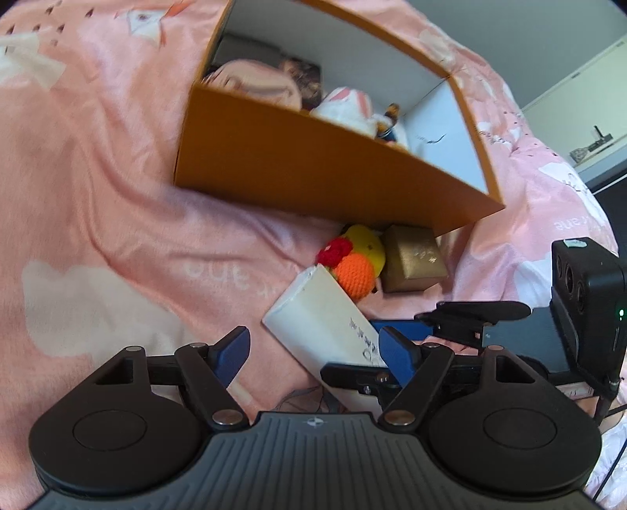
Operator: Which is more close to camera, the white case at column 321, row 318 or the surface at column 369, row 45?
Robot: the white case at column 321, row 318
Operator: Which is more close to camera, the surface at column 393, row 181 or the surface at column 388, row 247?
Robot: the surface at column 393, row 181
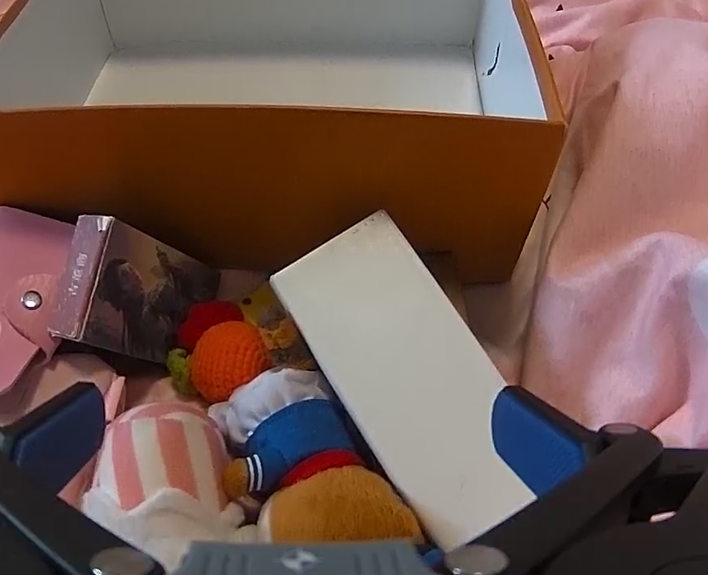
Operator: Which is more close to camera, the blue-and-white plush doll at column 288, row 437 or the surface at column 602, row 57?
Robot: the blue-and-white plush doll at column 288, row 437
